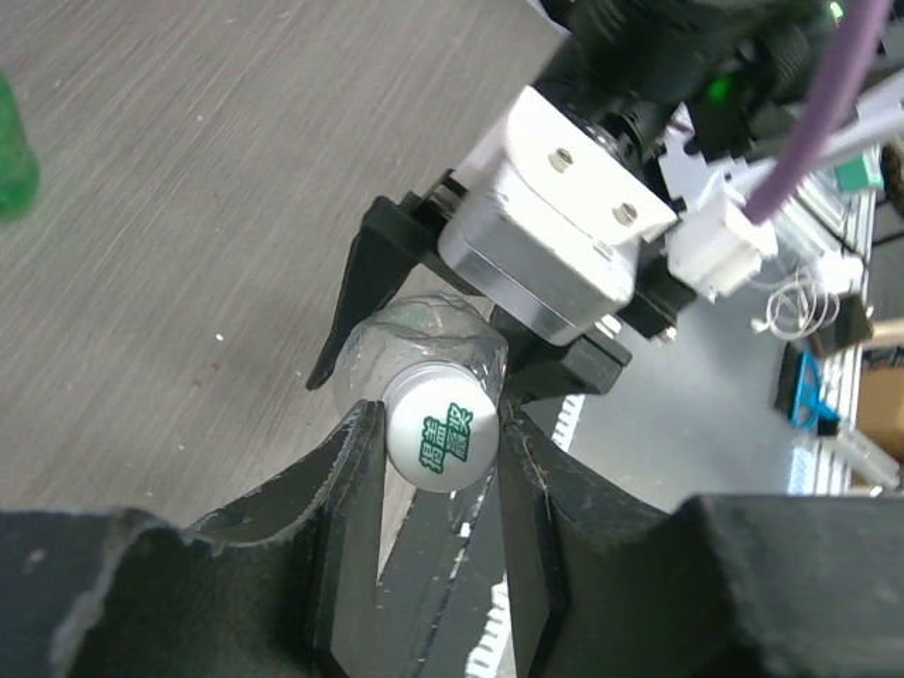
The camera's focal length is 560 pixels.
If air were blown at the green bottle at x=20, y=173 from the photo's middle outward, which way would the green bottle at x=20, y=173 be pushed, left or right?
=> Left.
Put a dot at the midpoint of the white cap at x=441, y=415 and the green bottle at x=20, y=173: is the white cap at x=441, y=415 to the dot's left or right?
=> Right.
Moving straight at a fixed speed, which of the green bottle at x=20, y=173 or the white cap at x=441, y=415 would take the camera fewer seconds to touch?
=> The white cap.
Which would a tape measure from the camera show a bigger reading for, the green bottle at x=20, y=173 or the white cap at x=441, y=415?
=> The green bottle.
